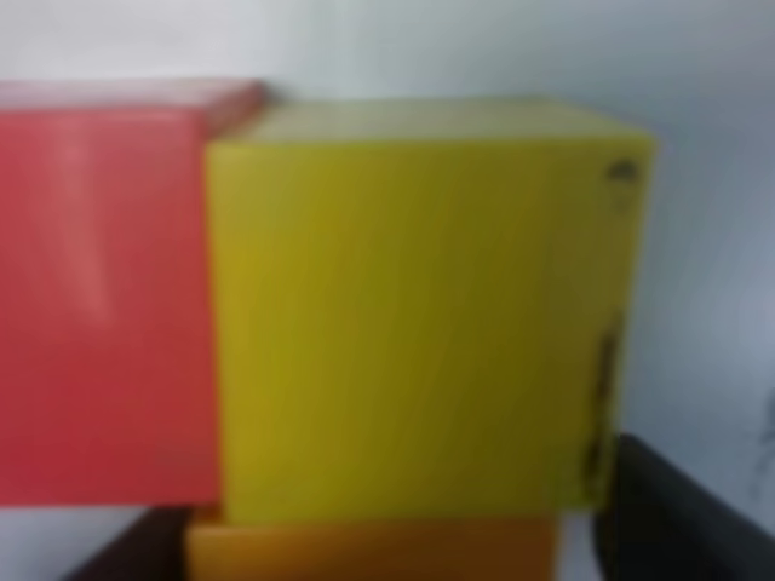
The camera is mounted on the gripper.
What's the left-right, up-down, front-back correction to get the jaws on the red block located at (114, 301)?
left: 0.033 m, up: 0.045 m, back: 0.029 m

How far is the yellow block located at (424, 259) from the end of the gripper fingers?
around 0.058 m

